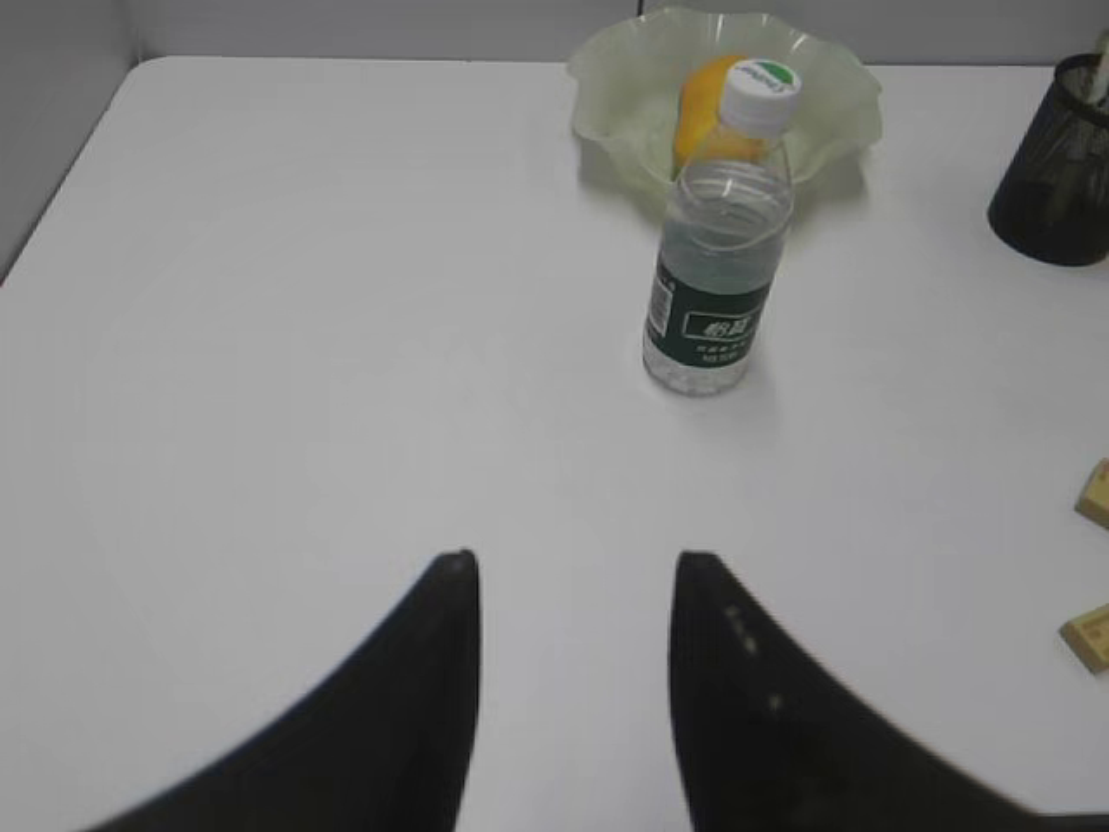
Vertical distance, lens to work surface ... 13.4 inches
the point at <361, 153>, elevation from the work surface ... 0.0 inches
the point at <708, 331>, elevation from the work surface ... 2.1 inches
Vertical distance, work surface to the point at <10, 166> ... 1.6 inches
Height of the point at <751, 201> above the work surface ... 4.8 inches
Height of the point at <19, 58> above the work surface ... 3.1 inches
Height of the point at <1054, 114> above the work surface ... 3.1 inches
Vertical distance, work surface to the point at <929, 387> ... 0.0 inches
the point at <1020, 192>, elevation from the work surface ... 1.2 inches
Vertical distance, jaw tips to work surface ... 9.0 inches
